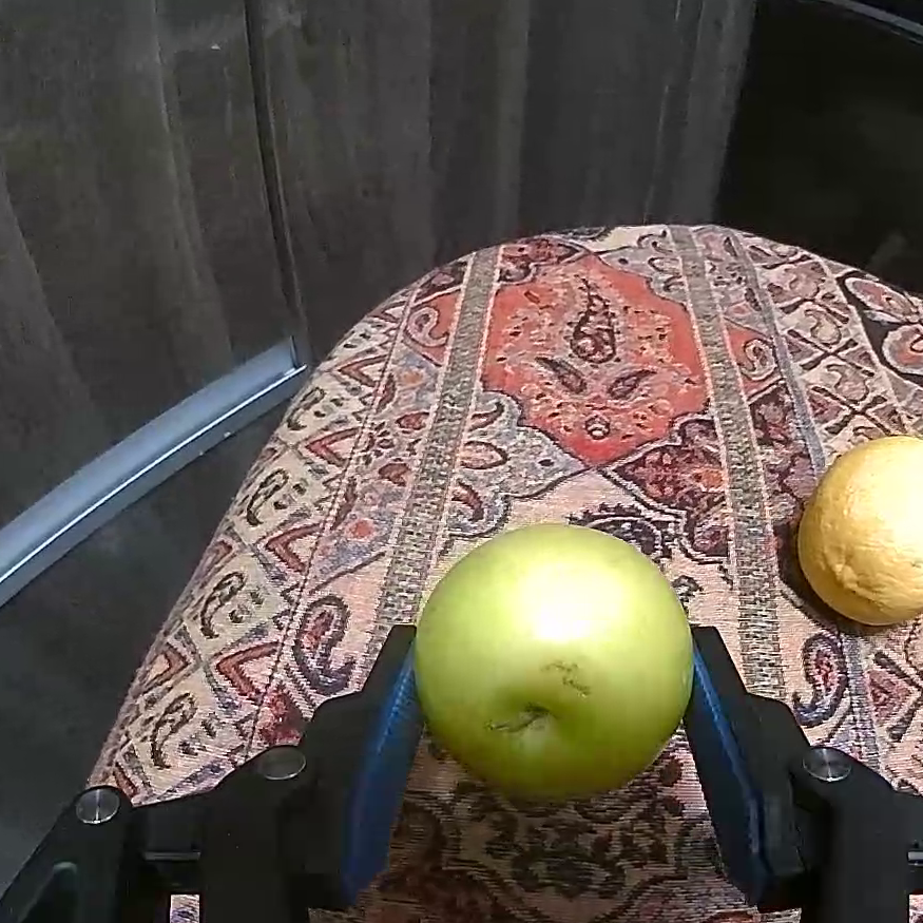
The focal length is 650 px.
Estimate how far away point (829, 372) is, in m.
0.269
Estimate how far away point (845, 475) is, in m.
0.169
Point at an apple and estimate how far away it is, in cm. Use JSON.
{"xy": [551, 647], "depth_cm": 9.0}
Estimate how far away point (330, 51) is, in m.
0.243
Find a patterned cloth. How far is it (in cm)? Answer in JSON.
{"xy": [656, 385], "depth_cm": 25.1}
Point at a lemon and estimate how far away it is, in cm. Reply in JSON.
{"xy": [890, 523], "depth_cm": 15.5}
